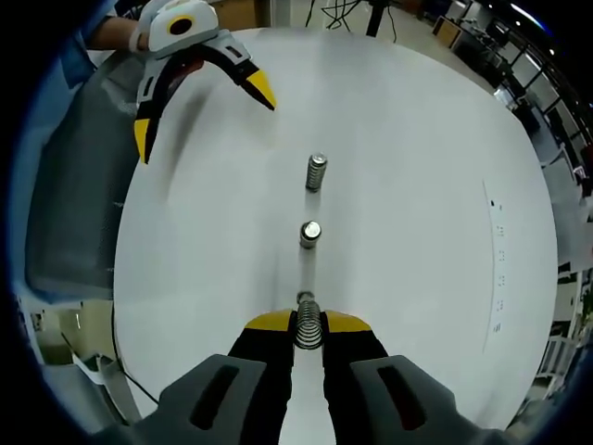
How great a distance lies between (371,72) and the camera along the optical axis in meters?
0.27

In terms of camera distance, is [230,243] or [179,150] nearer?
[230,243]

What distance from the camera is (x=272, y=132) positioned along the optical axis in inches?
8.65

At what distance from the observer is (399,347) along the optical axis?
0.17 metres

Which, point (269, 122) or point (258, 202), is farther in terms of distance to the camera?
point (269, 122)

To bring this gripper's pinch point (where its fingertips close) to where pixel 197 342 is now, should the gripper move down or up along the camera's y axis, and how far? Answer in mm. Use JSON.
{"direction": "down", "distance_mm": 63}

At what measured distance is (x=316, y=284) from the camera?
18.3cm

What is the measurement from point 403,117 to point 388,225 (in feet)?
0.60

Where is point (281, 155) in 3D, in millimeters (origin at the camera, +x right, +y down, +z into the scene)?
(-27, -81, 212)

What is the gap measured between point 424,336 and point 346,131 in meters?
0.27

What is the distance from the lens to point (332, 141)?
220 millimetres

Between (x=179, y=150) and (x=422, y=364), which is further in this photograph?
(x=179, y=150)

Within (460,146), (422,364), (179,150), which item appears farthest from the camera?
(460,146)

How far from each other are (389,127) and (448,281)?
219 millimetres

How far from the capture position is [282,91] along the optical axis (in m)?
0.24

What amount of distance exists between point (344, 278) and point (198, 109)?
12.05 inches

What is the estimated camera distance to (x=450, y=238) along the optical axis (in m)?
0.20

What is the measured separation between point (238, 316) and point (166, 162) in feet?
0.70

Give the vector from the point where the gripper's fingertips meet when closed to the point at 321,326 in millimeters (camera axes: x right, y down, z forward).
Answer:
(5, -8, -30)

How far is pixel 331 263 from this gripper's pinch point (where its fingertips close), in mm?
71

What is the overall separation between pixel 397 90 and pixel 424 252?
0.28m

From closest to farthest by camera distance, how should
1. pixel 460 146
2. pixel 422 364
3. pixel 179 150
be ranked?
pixel 422 364 → pixel 179 150 → pixel 460 146

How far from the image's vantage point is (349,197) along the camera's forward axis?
0.20 metres

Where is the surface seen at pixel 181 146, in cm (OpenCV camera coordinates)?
(-16.7, -10.8, 21.2)

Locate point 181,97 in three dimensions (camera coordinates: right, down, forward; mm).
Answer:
(-215, -224, 236)

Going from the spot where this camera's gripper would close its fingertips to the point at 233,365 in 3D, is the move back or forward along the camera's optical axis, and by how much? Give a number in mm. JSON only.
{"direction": "back", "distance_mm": 72}

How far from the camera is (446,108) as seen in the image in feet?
0.86
